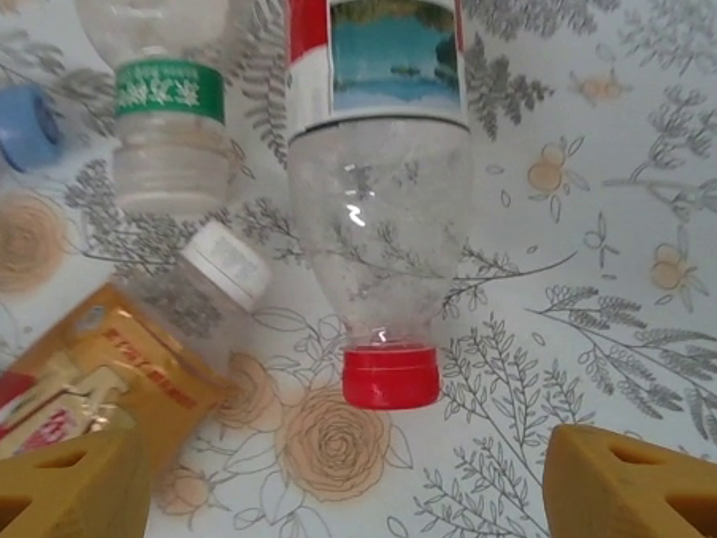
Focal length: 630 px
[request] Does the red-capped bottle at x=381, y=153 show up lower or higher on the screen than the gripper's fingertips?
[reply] Higher.
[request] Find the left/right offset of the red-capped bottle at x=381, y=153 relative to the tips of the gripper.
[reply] 1.1 centimeters right.
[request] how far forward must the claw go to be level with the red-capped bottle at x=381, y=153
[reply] Around 11.3 centimeters.
